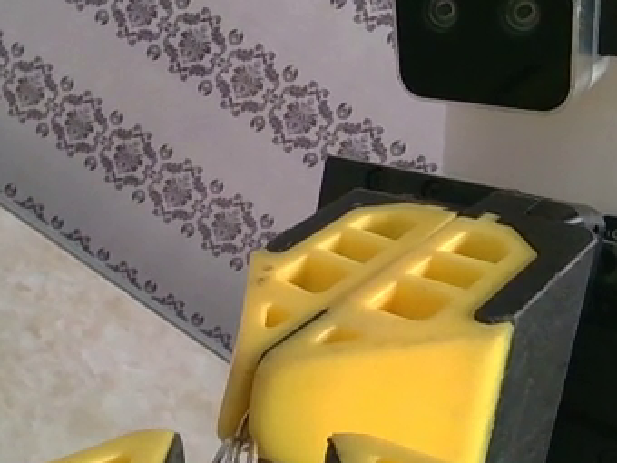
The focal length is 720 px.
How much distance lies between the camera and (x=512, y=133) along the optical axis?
17.3cm

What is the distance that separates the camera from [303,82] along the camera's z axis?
2.135ft

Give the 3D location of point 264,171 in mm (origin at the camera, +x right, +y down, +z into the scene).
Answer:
(-44, -58, 685)

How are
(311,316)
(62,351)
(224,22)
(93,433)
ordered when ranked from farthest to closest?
1. (224,22)
2. (62,351)
3. (93,433)
4. (311,316)

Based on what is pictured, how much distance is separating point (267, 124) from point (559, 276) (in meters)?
0.56

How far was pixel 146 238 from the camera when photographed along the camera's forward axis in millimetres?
725

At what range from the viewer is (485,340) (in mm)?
110

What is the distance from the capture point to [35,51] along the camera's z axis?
67.4cm

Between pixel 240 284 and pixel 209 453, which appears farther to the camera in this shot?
pixel 240 284

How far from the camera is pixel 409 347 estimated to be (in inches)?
4.27

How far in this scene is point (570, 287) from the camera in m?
0.13

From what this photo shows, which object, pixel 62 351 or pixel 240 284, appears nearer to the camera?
pixel 62 351

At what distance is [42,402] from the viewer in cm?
48.2

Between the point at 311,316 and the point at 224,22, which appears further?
the point at 224,22

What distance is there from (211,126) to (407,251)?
0.56m

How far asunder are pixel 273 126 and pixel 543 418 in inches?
21.83

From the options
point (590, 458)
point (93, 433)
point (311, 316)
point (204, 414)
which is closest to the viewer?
point (311, 316)

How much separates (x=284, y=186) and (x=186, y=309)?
0.17 meters

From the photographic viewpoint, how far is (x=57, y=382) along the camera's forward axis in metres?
0.51

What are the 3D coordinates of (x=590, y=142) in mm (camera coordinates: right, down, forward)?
(63, -20, 166)

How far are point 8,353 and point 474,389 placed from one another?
1.509ft

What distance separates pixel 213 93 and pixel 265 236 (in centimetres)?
14.9

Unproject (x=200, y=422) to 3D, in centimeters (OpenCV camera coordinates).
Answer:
(-8.6, 15.1, 56.5)
